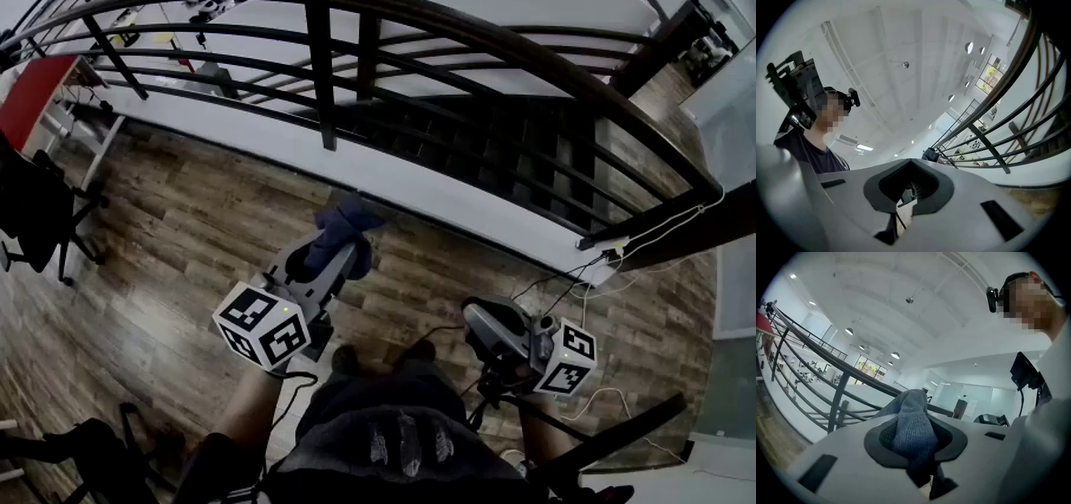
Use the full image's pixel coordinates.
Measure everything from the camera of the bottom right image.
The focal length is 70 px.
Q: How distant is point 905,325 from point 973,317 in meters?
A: 2.80
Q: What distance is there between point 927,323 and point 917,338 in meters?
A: 1.06
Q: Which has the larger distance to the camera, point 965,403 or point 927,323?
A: point 927,323
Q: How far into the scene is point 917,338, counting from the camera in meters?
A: 3.60
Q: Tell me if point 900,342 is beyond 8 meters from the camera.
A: no
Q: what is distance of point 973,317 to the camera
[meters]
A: 1.55
